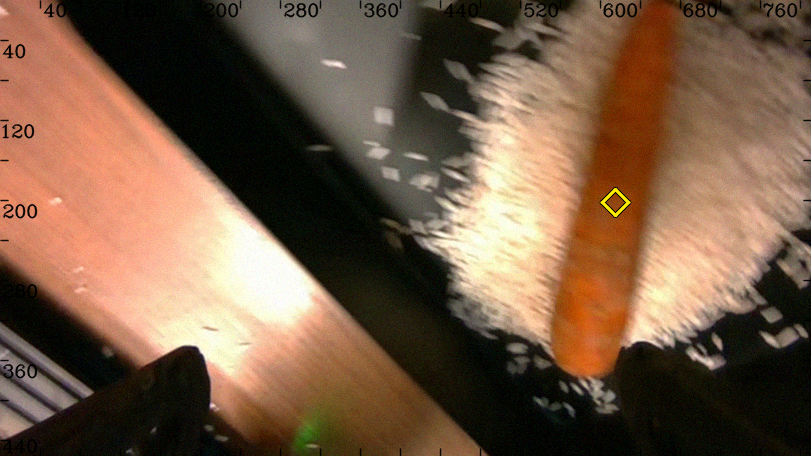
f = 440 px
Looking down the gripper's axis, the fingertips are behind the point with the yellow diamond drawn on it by 5 cm.
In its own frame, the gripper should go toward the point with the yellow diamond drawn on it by 6 cm to the right and 2 cm up.
